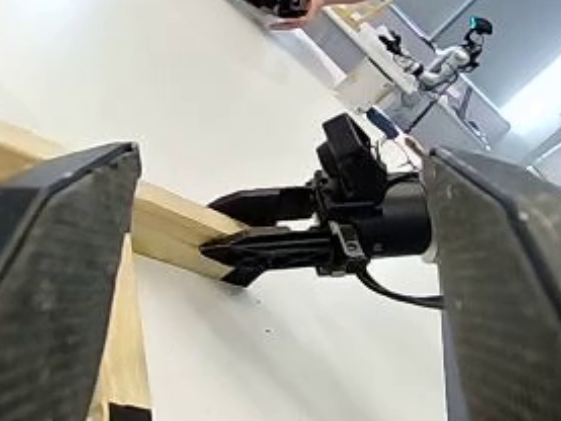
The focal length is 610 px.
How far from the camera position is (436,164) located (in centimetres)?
9.1

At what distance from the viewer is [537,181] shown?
0.075 meters

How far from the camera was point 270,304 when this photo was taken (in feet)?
1.417

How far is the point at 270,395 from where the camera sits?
0.361m

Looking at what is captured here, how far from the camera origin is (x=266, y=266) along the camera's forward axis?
1.232 ft

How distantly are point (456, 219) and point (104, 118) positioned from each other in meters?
0.391

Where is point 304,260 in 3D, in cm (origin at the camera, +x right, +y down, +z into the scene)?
(1.5, 2.9, 37.4)

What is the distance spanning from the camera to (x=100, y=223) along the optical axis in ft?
0.290

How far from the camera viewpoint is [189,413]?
30.3 cm

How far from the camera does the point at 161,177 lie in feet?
1.460

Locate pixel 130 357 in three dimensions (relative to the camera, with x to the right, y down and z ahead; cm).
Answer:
(-6.2, 6.0, 26.6)

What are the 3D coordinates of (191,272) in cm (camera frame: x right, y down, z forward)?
(-5.5, 3.7, 38.5)

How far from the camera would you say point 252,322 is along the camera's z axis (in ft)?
1.304
